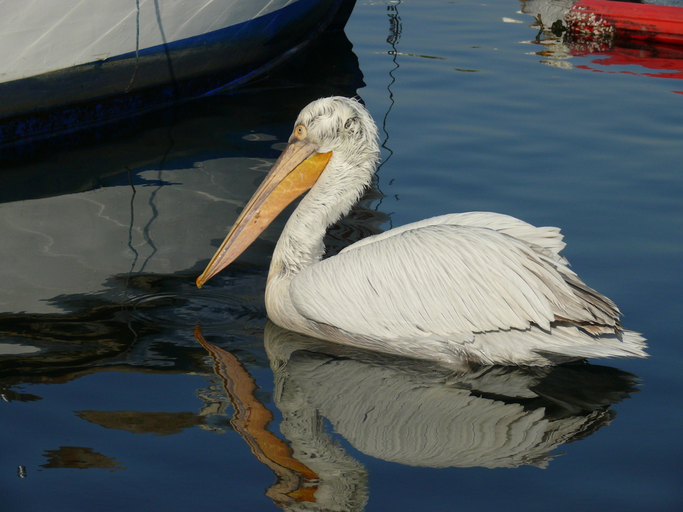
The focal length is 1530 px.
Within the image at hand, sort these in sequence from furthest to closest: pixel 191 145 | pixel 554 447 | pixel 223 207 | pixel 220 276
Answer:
pixel 191 145
pixel 223 207
pixel 220 276
pixel 554 447

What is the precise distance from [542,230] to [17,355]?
7.77ft

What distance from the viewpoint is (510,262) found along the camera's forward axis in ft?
20.8

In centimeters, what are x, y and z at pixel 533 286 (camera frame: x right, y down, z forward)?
(79, 12, 625)

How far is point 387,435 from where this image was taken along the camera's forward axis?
5.66 meters

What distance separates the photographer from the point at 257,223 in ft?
25.9

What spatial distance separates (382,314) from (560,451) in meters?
1.33

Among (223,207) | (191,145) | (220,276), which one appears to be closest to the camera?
(220,276)

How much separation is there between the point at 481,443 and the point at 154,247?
3350 millimetres

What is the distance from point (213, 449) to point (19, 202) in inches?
171

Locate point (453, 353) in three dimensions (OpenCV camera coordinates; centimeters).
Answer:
(48, 42, 659)

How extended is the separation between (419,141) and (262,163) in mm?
1418

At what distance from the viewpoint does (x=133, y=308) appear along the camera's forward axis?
7258 mm

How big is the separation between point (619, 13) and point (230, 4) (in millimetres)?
6421

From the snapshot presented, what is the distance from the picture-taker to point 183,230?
8906 mm

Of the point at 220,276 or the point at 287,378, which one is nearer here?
the point at 287,378

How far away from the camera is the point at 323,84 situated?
14.7 meters

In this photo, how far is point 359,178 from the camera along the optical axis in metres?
7.65

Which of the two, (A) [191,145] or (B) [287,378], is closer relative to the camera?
(B) [287,378]

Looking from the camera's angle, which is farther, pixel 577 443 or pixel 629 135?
pixel 629 135

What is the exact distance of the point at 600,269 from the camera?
813 cm

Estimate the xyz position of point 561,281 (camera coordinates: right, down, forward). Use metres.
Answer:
(0.90, 0.11, 6.27)

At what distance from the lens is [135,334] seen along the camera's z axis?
6844 mm
